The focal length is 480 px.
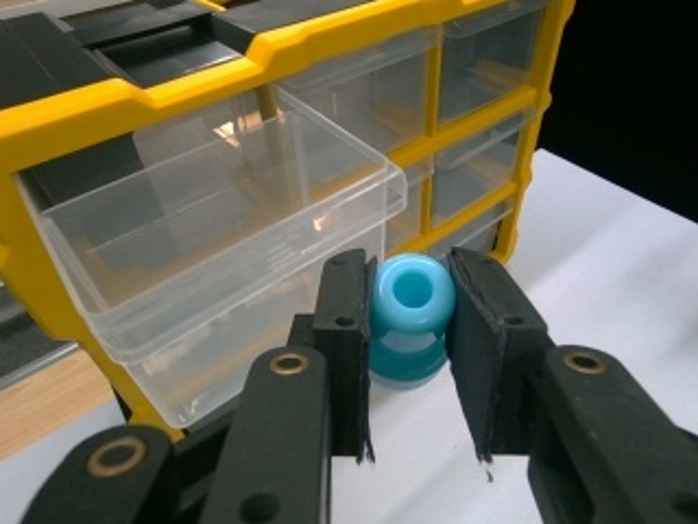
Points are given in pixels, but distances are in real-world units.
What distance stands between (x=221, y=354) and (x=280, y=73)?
13.5 centimetres

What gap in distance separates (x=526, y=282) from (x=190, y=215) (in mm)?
410

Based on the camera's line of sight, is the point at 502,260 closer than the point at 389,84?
No

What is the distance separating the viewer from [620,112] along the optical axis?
108.3 cm

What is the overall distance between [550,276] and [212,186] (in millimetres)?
427

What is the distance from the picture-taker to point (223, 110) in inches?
9.16

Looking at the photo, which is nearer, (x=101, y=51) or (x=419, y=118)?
(x=101, y=51)

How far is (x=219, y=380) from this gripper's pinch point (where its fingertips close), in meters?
0.117

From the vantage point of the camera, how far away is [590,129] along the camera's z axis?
45.33 inches

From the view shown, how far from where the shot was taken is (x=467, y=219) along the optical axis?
0.433 m

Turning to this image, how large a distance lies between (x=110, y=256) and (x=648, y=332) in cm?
48.7

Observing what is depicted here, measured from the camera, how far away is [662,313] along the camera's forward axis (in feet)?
1.580

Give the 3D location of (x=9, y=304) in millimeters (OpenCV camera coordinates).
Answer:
(-964, 121, 1356)

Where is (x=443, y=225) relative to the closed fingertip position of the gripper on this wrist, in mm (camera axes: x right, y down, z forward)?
(72, -39, 303)

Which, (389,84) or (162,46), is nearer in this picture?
(162,46)

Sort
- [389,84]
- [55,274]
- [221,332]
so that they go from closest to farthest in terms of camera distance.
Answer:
[221,332] < [55,274] < [389,84]

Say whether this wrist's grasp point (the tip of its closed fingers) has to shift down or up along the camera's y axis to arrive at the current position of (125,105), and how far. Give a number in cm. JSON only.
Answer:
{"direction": "up", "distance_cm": 7.1}

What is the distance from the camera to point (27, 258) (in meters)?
0.200

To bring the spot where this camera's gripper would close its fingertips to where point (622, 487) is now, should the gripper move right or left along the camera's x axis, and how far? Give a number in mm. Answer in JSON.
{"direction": "right", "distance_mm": 17}

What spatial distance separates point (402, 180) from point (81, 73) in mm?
146

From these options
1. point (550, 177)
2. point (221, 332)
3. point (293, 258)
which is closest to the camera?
point (293, 258)

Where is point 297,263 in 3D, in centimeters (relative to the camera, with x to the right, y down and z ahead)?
(-1.7, 0.0, 16.4)

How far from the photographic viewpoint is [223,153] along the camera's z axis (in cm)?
21.0

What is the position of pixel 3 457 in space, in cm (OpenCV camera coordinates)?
(-31.7, 17.9, 43.7)

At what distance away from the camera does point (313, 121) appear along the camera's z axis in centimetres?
21.5

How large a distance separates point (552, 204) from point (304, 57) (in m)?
0.481

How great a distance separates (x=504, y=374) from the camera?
75 mm
